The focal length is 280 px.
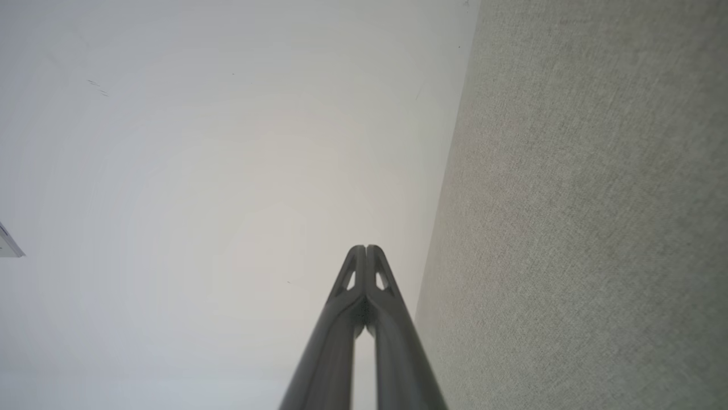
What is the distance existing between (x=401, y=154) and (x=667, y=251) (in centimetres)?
47.0

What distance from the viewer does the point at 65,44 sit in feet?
1.377

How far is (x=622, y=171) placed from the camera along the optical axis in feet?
0.424

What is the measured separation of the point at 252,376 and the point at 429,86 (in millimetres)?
885

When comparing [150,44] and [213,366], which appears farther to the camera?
[213,366]

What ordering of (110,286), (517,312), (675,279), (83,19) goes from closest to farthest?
(675,279) < (517,312) < (83,19) < (110,286)

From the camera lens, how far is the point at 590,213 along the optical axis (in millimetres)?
147

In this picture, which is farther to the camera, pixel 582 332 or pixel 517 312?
pixel 517 312

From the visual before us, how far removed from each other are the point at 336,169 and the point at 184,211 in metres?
0.318

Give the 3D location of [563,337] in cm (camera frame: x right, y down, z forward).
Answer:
(11.9, 8.1, 16.4)

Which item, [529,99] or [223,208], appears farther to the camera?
[223,208]

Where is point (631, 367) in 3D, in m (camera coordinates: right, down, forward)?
(0.124, 0.076, 0.123)

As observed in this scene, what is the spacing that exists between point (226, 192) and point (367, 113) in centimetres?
31.7

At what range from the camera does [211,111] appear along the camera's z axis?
492mm

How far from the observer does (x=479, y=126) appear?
0.923ft

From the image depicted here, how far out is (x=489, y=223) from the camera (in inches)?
9.90

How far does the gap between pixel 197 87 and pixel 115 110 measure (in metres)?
0.146

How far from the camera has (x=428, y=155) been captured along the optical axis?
0.572 metres

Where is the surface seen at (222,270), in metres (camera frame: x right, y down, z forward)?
(-0.317, 0.154, 0.626)

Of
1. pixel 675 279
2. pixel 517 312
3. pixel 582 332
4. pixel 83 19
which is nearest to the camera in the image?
pixel 675 279

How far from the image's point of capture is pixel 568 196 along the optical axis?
0.161 m

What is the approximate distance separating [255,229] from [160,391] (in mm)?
617

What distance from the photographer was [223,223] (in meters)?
0.582
